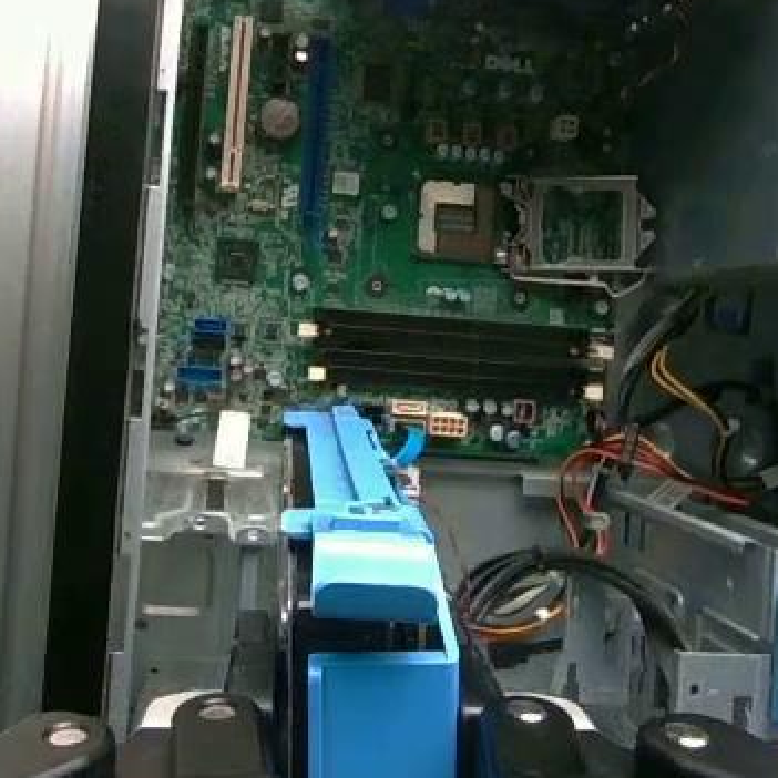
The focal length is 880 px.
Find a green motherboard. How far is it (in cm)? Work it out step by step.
Pixel: (353, 142)
Opposite edges: (377, 417), (408, 19)
Size in pixels = √((408 - 377)² + (417 - 19)²) = 399 px
Actual size ≈ 20.3 cm
Depth = focal length · actual size / size in pixels = 880 · 20.3 / 399 = 44.8 cm
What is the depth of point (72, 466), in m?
0.278
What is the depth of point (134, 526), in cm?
28.6
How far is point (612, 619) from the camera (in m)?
0.411
